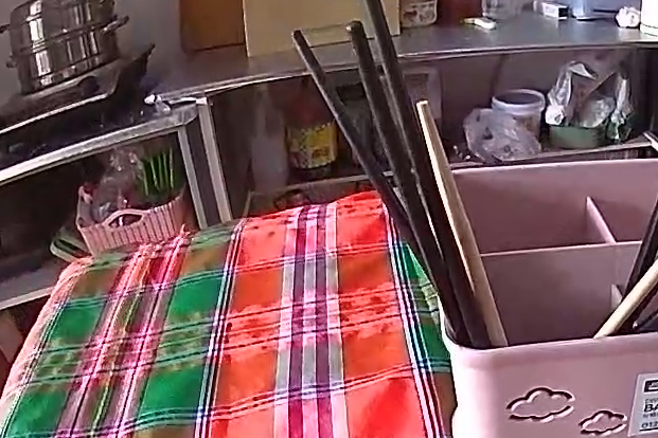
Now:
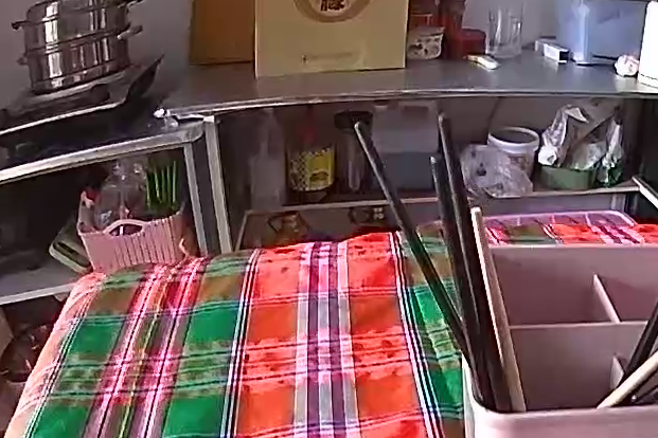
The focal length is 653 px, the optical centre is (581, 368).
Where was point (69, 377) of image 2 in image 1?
[49, 362]
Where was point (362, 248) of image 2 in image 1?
[352, 206]
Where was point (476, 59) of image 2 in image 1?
[473, 22]
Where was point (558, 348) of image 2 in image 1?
[546, 276]
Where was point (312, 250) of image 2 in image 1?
[300, 213]
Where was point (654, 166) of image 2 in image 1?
out of view
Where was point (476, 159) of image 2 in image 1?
[481, 123]
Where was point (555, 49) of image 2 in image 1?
[554, 6]
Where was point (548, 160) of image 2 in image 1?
[555, 119]
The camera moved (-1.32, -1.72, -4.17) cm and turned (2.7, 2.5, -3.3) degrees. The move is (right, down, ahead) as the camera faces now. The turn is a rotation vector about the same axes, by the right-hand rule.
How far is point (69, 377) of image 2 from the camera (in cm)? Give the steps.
Same point in image 1: (49, 362)
Lens distortion: too large to triangulate
Depth ≈ 38.4 cm
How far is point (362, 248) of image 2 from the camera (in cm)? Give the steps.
Same point in image 1: (352, 206)
Lens distortion: too large to triangulate
Depth ≈ 57.4 cm
